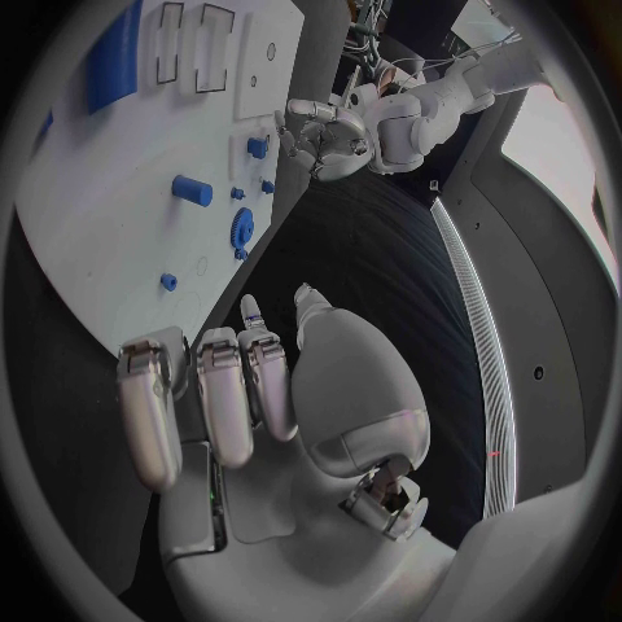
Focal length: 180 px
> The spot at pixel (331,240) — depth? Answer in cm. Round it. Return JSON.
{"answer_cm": 106}
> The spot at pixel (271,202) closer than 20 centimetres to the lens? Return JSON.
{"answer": false}
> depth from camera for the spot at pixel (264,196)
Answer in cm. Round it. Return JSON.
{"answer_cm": 34}
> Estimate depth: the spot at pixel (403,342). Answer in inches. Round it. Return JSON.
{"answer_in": 33}
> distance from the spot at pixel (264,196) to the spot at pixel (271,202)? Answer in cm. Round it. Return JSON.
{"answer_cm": 5}
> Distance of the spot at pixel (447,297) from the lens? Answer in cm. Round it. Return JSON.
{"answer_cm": 118}
